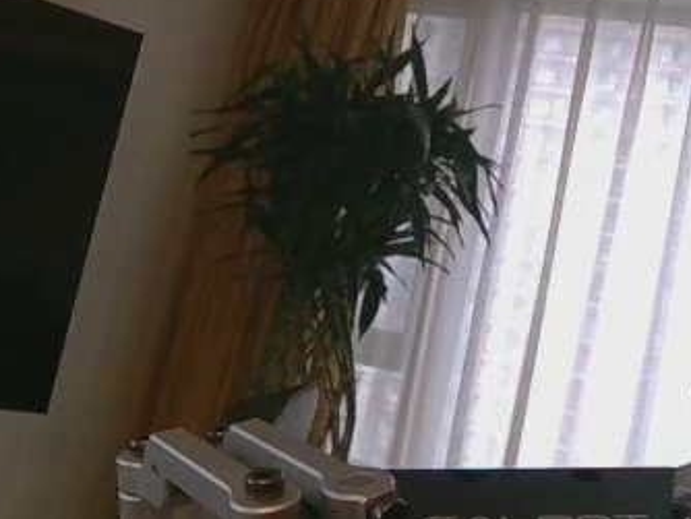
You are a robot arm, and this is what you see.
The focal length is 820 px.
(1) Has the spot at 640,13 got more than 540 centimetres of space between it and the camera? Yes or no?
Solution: no
